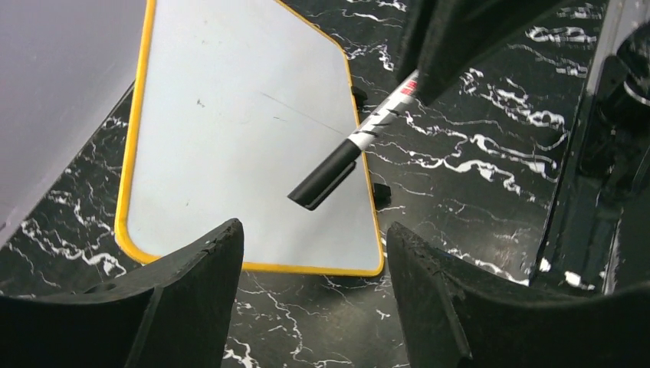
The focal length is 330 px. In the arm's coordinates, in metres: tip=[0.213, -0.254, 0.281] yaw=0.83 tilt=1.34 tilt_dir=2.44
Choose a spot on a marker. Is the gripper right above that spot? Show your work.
Marker: at (328, 175)
Where the gripper would land: (354, 302)
Gap right in the picture ≈ 0.007 m (measured parallel to the ground, though from here the point appears left of the landing spot)
Gap up in the picture ≈ 0.024 m
Picture right, in the arm's axes = (cos(yaw), sin(yaw)) = (cos(0.83), sin(0.83)) = (0.675, 0.738)
Picture up, in the arm's axes = (-sin(yaw), cos(yaw)) = (-0.738, 0.675)
Move = gap right * picture right + gap up * picture up = 0.007 * (0.675, 0.738) + 0.024 * (-0.738, 0.675) = (-0.013, 0.021) m
Goal = tip + move = (0.213, -0.254) + (-0.013, 0.021) = (0.200, -0.233) m
Distance to move = sqrt((-0.013)^2 + 0.021^2) = 0.025 m
Lined up (within 0.02 m)? 0.025 >= 0.02, so no
